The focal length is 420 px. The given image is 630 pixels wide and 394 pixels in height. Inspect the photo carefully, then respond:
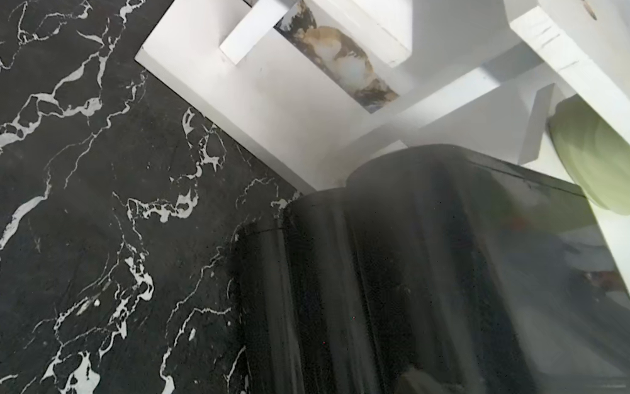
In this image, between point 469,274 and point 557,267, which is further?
point 557,267

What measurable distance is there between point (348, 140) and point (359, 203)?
215 millimetres

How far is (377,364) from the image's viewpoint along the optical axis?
0.800ft

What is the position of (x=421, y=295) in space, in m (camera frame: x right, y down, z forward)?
(0.045, 0.042, 0.226)

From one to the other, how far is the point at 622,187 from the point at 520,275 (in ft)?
0.71

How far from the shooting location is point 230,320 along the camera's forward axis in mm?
329

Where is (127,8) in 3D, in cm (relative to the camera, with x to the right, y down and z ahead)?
(-17.3, -16.5, 35.3)

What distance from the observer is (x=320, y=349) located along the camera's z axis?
263mm

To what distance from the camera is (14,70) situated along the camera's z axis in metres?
0.26

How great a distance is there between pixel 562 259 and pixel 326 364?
138mm

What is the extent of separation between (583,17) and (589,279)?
6.09 inches

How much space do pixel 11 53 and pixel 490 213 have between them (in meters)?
0.33

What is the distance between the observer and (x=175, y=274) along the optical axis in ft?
1.01

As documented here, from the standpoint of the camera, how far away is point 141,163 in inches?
12.39

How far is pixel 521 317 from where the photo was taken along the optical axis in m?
0.23

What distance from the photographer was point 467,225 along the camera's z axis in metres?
0.23

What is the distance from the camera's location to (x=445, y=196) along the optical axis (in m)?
0.24

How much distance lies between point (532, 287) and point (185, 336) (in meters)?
0.21

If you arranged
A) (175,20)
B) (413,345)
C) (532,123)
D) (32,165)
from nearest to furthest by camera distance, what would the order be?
(413,345)
(32,165)
(175,20)
(532,123)

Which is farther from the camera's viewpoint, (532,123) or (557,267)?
(532,123)

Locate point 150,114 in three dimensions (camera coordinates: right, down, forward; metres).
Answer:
(-0.140, -0.065, 0.336)

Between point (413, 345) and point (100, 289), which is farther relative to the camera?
point (100, 289)

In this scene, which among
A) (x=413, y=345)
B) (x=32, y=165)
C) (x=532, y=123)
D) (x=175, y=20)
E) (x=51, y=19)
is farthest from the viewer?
(x=532, y=123)
